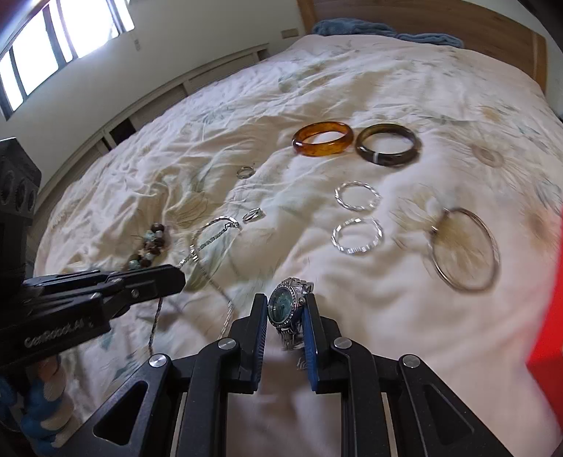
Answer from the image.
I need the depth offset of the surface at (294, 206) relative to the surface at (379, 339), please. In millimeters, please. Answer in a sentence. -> It's 84mm deeper.
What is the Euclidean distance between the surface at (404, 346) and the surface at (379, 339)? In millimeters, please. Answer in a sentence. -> It comes to 16mm.
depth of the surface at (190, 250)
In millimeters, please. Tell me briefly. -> Depth: 192mm.
